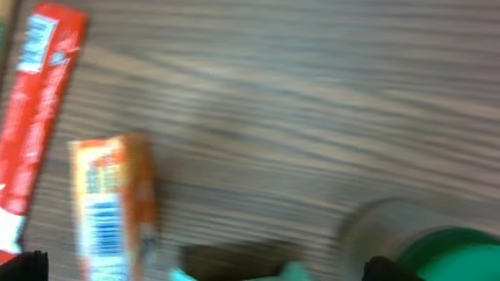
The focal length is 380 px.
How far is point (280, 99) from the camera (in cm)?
21.9
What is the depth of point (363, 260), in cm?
18.4
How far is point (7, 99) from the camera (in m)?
0.23
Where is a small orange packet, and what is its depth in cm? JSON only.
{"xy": [115, 214], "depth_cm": 17.5}
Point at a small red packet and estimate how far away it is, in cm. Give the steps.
Pixel: (56, 22)
Edge pixels: (2, 125), (47, 138)
Size in pixels = sqrt((47 - 2)^2 + (138 - 125)^2) = 47 px
Physical size ≈ 2.7 cm
Depth = focal length * physical size / size in pixels = 380 * 2.7 / 47 = 21.8 cm
